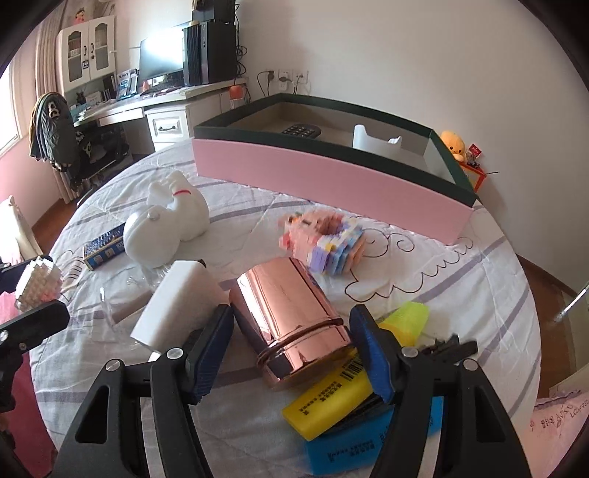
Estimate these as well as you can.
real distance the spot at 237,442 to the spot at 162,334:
0.064 metres
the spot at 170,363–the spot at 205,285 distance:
0.046 metres
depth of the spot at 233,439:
0.079 metres
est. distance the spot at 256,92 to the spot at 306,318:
1.429 metres
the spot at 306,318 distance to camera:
0.088 metres
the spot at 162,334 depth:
0.083 metres
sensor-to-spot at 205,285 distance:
0.106 metres
